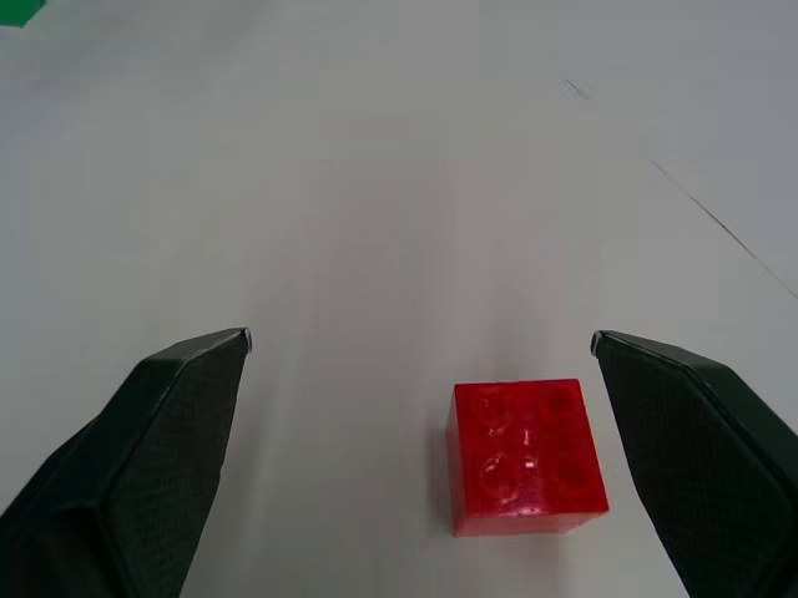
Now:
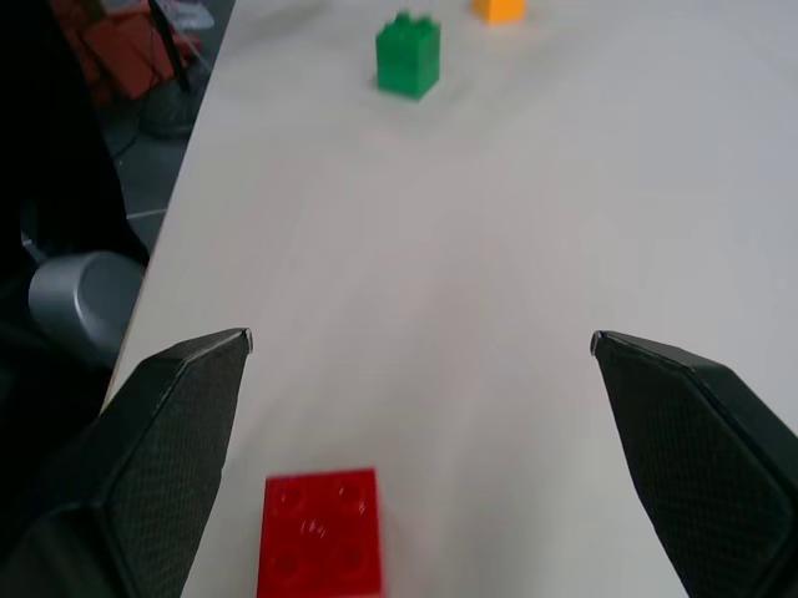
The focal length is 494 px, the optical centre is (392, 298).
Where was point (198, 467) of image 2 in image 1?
on the gripper
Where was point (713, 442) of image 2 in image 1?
on the gripper
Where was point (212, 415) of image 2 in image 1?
on the gripper
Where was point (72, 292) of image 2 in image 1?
out of view
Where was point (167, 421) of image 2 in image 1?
on the gripper
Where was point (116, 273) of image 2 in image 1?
out of view
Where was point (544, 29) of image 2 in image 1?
out of view
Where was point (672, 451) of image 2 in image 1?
on the gripper
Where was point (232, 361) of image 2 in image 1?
on the gripper
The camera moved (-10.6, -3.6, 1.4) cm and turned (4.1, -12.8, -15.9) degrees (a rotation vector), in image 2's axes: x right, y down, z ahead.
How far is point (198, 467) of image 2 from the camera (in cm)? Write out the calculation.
In image 1: it moves with the camera, so can't triangulate
Estimated depth ≈ 7.4 cm
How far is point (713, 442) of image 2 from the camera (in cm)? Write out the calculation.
In image 1: it moves with the camera, so can't triangulate
Estimated depth ≈ 6.5 cm
